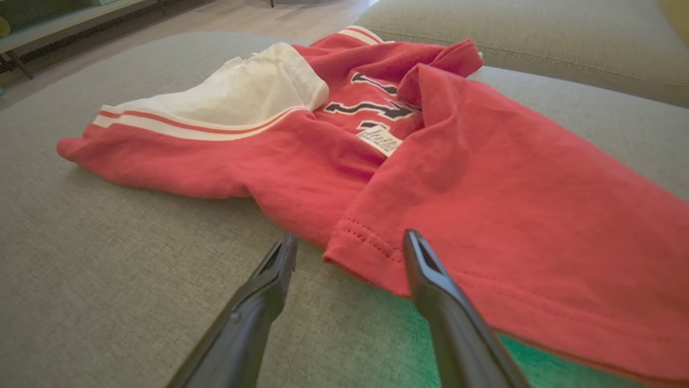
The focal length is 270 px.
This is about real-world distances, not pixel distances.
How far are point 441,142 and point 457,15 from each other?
1.417ft

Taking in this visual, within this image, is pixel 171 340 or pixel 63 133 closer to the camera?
pixel 171 340

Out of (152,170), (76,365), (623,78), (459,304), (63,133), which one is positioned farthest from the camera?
(623,78)

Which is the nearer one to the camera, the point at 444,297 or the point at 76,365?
the point at 444,297

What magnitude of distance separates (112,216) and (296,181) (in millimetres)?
114

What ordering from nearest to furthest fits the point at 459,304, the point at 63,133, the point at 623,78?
the point at 459,304 < the point at 63,133 < the point at 623,78

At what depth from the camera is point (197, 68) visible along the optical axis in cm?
27.9

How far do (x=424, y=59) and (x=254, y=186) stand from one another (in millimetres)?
152

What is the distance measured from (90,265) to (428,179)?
0.17m

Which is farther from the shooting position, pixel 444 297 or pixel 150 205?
pixel 150 205

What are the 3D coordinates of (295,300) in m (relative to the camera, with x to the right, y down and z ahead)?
(-0.021, 0.035, 0.110)

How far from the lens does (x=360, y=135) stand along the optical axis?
145 millimetres

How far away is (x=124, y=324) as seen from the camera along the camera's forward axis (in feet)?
0.37

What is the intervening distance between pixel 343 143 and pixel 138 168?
117 mm

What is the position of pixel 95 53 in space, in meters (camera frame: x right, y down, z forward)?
(-1.475, -0.960, 1.488)

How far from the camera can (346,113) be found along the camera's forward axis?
16.7 cm

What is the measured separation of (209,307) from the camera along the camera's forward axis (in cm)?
11.2

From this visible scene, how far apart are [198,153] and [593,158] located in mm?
200

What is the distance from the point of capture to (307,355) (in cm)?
9.8

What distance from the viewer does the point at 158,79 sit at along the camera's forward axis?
0.880 ft

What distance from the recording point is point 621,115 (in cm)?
18.9

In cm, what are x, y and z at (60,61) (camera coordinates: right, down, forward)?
(-168.6, -91.4, 146.6)

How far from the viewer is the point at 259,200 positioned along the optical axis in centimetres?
11.8
